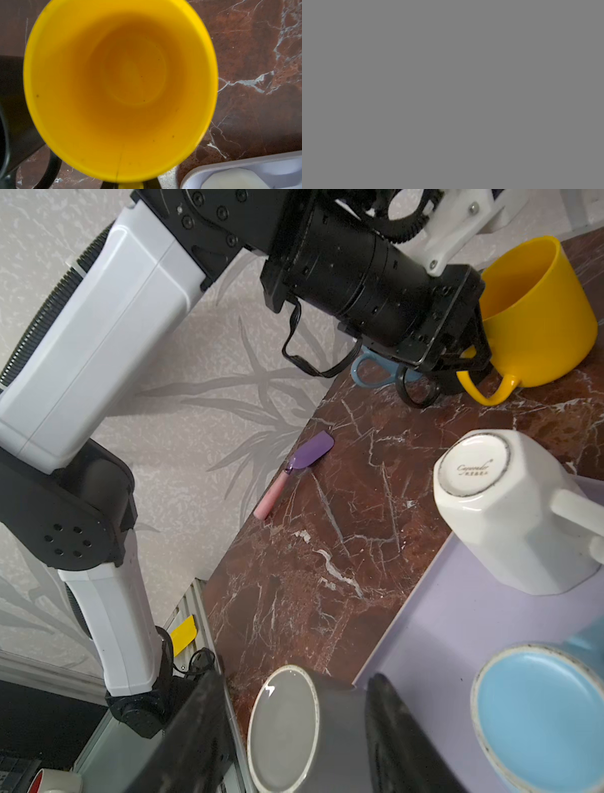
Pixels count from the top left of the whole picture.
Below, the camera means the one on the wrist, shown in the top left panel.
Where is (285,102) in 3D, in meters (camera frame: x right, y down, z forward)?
(0.143, 0.007, 0.173)

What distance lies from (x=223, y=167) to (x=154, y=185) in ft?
0.42

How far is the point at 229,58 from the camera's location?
161mm

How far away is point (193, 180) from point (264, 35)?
0.17 metres

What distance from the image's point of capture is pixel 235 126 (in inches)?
6.92

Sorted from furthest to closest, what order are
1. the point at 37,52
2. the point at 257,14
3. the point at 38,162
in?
1. the point at 38,162
2. the point at 257,14
3. the point at 37,52

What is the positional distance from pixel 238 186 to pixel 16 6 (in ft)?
1.02

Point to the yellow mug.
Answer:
(121,70)

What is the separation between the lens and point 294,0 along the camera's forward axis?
15.3 cm

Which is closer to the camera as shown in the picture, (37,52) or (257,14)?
(37,52)

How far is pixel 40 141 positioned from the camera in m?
0.10

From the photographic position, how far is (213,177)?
0.592ft

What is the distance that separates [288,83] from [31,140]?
0.795 ft

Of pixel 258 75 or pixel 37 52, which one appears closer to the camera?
pixel 37 52

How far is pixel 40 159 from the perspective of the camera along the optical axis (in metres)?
0.18

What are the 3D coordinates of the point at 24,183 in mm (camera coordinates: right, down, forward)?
(-183, 119, 183)

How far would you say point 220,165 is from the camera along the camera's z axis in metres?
0.17

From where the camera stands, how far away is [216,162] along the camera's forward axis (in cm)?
18.3
